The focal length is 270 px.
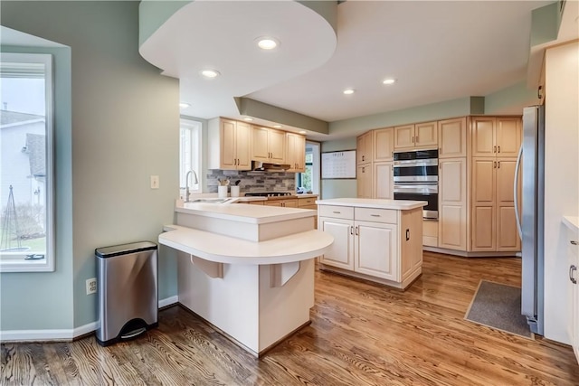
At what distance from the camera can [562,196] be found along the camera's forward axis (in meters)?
1.89

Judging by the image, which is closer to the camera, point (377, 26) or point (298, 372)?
point (298, 372)

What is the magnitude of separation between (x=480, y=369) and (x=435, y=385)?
0.37m

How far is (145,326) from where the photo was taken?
2.09 metres

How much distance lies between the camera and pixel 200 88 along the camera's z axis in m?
2.91

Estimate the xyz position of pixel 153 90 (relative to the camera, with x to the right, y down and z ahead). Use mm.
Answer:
(-1175, -882, 2369)

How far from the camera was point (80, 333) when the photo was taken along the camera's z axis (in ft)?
6.59

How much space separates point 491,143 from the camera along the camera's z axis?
4.09 metres

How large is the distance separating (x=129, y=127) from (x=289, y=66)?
1391 millimetres

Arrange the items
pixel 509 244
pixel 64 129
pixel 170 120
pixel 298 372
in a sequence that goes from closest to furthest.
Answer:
pixel 298 372
pixel 64 129
pixel 170 120
pixel 509 244

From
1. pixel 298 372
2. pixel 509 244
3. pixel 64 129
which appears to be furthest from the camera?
pixel 509 244

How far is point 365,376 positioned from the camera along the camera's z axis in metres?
1.60

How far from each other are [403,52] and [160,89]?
223cm

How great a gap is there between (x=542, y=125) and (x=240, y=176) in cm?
394

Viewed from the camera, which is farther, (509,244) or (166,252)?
(509,244)

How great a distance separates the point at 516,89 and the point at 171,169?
4.20m

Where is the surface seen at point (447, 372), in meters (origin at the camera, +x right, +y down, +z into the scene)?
(0.93, 1.07, 1.63)

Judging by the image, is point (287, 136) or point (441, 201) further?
point (287, 136)

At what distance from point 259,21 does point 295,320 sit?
2.02m

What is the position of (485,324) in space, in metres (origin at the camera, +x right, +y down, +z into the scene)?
(1.56, 1.05, 2.19)

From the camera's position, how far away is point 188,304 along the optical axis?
2.43m

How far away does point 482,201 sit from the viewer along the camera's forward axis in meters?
4.11

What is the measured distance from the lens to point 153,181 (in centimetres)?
240
